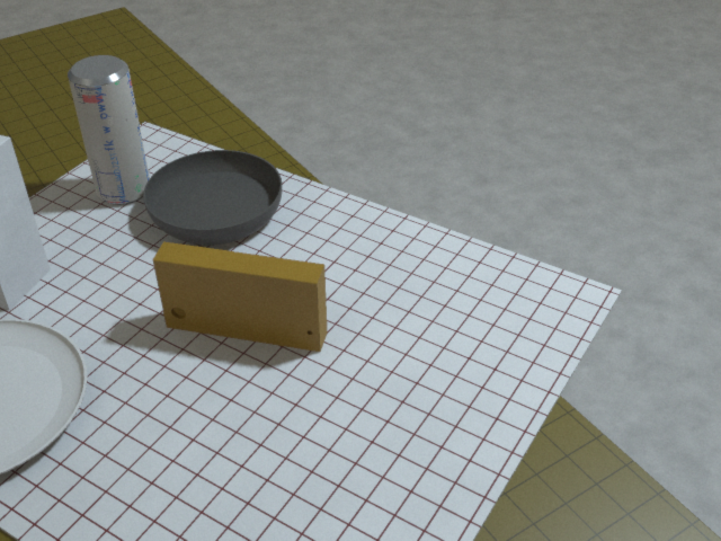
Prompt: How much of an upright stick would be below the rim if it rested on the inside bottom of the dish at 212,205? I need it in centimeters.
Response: 2.1 cm

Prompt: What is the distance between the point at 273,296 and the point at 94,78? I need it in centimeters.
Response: 26.6 cm

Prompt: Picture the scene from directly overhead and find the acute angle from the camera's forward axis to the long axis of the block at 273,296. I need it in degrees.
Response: 77 degrees

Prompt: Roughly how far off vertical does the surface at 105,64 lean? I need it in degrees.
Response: 90 degrees

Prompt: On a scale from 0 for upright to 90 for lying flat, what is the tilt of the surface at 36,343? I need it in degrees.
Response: 72 degrees

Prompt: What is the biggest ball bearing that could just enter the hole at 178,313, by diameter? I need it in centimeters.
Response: 1.2 cm

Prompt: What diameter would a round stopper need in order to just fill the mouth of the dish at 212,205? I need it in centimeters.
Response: 12.5 cm

